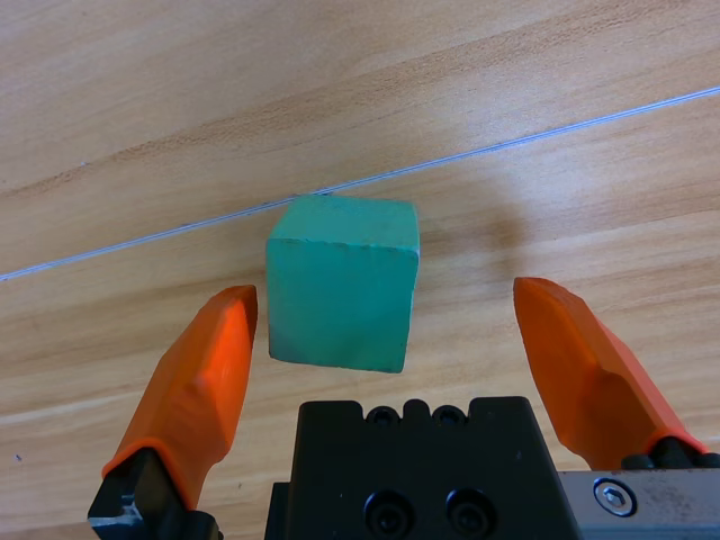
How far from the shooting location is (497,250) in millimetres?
155

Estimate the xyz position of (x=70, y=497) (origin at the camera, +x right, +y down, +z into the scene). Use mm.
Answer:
(-155, 120, 234)

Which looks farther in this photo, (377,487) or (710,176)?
(710,176)

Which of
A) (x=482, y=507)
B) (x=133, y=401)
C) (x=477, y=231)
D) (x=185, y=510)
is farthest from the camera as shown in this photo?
(x=133, y=401)

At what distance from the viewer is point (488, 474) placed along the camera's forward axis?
2.52 inches

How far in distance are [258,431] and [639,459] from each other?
163 millimetres

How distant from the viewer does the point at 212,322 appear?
11.4 cm

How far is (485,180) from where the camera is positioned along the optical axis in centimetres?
14.4

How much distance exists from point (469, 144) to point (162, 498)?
0.12 metres

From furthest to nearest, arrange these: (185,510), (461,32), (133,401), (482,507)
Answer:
1. (133,401)
2. (461,32)
3. (185,510)
4. (482,507)

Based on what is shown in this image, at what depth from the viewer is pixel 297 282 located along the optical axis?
0.12 meters

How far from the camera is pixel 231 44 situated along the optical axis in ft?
0.43

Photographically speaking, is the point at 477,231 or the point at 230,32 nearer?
the point at 230,32

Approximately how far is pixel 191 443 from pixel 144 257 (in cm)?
9.6

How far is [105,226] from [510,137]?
0.476 feet

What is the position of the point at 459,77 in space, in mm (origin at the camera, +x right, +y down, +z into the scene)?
(30, -59, 131)

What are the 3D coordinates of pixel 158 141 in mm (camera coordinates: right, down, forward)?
(-67, -44, 147)

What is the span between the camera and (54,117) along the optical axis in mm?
146

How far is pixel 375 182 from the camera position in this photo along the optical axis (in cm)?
14.7

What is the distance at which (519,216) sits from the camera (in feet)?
0.49

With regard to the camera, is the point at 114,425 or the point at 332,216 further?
the point at 114,425

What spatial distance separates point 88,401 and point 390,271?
16.9 cm

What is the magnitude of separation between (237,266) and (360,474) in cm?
11.5
